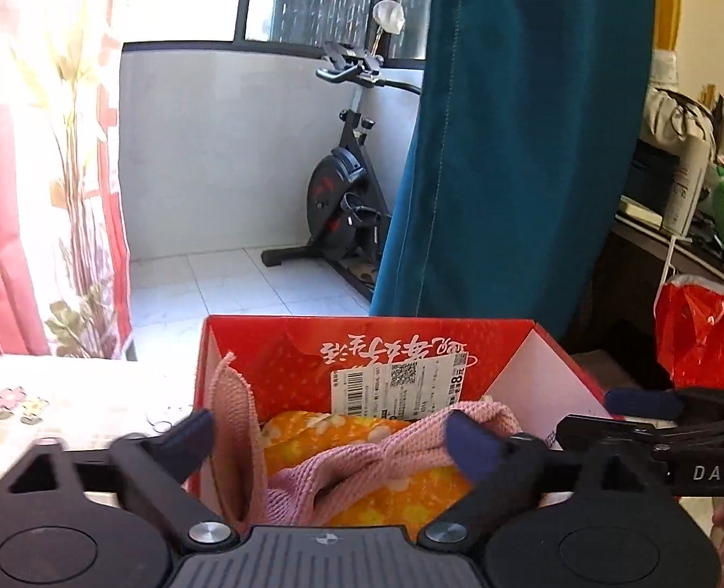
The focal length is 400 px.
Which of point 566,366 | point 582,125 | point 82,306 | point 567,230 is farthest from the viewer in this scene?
point 82,306

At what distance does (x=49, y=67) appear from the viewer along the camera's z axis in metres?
0.386

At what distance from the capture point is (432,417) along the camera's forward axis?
264mm

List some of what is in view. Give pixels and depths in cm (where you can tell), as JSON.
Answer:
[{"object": "pink knitted cloth", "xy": [335, 467], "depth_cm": 23.3}, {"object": "red plastic bag", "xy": [700, 337]}, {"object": "orange flowered cloth", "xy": [388, 499], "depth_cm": 25.7}, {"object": "exercise bike", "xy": [340, 192]}, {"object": "red cardboard box", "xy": [256, 343], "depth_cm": 30.0}, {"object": "cluttered shelf", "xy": [700, 181]}]

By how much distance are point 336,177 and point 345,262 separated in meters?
0.380

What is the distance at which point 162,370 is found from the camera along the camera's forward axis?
40.2 cm

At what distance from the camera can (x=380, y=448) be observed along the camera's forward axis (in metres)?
0.249

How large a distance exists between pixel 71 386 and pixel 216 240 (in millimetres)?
1608

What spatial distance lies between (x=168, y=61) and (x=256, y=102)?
458 mm

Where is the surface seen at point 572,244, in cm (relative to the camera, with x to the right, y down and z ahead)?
(25.8, -6.4, 44.4)

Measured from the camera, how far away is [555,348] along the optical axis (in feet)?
1.109

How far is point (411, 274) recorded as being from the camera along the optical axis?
458 mm

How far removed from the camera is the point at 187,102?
1.502 metres

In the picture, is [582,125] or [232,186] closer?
[582,125]

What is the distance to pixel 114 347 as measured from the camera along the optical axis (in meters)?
0.769

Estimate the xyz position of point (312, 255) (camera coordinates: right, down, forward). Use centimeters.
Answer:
(-23.3, -18.3, 190.2)

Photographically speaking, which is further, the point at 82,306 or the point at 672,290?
the point at 82,306

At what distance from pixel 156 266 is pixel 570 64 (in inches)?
69.87
